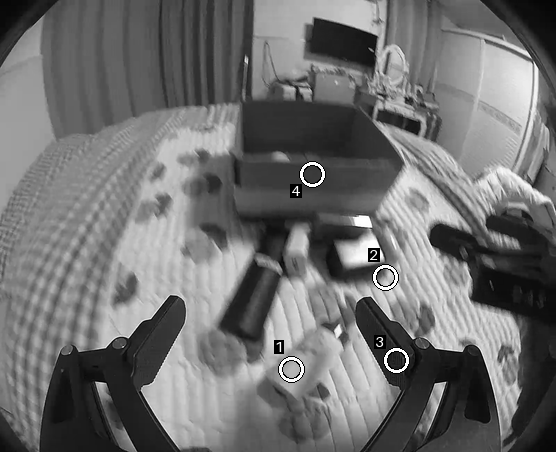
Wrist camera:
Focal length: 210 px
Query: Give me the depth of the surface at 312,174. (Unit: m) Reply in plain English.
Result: The estimated depth of the surface at 312,174 from the camera is 0.222 meters.
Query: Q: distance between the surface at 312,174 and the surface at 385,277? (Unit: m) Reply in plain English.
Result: The real-world distance between the surface at 312,174 and the surface at 385,277 is approximately 0.163 meters.
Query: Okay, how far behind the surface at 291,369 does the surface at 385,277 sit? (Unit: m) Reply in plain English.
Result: The surface at 385,277 is farther from the camera than the surface at 291,369 by 0.102 meters.
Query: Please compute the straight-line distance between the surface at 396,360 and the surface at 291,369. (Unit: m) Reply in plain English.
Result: The surface at 396,360 and the surface at 291,369 sit about 0.105 meters from each other.
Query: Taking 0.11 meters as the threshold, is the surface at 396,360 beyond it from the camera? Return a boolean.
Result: false
